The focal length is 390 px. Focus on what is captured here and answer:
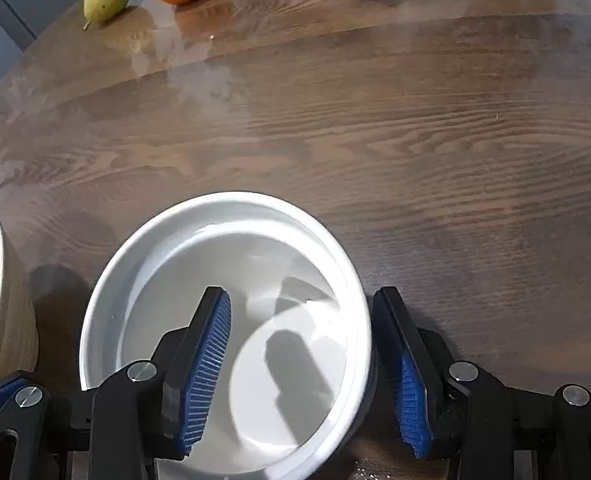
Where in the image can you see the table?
(431, 142)

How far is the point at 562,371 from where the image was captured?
0.11 m

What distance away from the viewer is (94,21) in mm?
367

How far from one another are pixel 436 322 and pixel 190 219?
9.2 centimetres

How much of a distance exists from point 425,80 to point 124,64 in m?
0.26

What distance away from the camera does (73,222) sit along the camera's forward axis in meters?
0.23

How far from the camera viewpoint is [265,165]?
0.19 metres

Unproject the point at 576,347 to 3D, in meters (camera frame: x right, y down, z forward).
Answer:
(0.100, 0.042, 0.112)

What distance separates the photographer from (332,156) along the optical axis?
0.18 m

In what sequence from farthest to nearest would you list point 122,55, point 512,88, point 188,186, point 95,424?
1. point 122,55
2. point 188,186
3. point 512,88
4. point 95,424

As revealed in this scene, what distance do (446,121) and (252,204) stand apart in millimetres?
110

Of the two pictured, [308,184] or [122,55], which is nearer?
[308,184]

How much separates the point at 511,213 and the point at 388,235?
2.05 inches

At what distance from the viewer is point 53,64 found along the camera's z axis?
15.11 inches

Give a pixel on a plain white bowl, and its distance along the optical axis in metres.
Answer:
(233, 270), 0.130 metres

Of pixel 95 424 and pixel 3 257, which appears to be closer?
pixel 95 424

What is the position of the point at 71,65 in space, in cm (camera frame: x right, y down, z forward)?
(-25.2, -18.6, 35.6)

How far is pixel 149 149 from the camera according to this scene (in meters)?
0.23

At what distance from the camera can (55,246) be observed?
224mm
